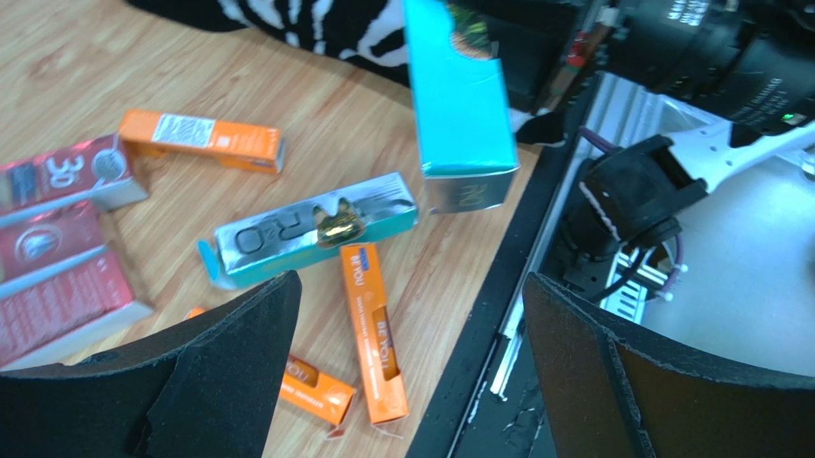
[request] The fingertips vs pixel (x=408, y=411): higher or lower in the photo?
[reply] Higher.
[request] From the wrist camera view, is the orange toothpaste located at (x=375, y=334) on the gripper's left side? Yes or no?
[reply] Yes.
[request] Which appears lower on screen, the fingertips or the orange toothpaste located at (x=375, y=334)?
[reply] The orange toothpaste located at (x=375, y=334).
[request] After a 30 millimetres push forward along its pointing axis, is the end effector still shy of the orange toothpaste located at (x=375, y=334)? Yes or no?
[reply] Yes.
